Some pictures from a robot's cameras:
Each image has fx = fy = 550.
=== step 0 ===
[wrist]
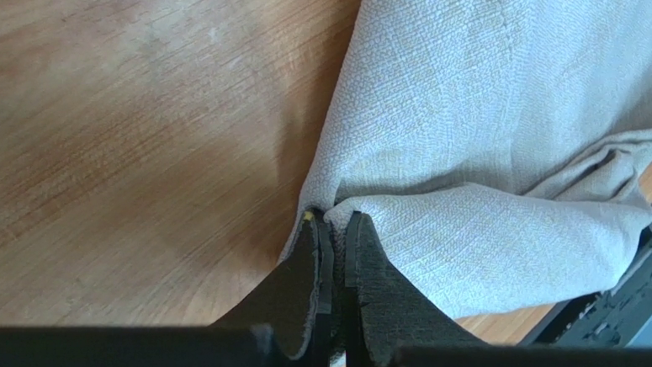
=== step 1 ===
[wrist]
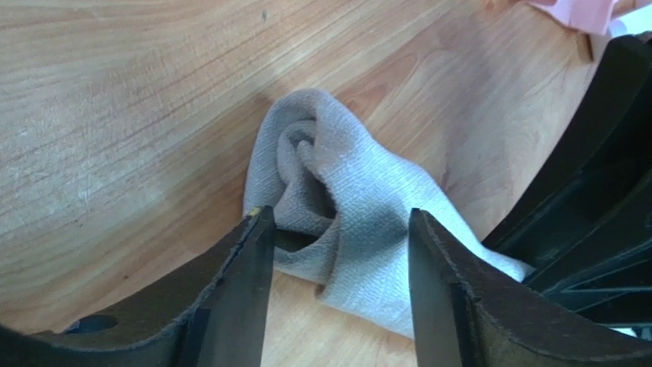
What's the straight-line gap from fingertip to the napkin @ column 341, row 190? 0.4 inches
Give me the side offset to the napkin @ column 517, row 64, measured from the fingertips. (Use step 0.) 2.3 inches right
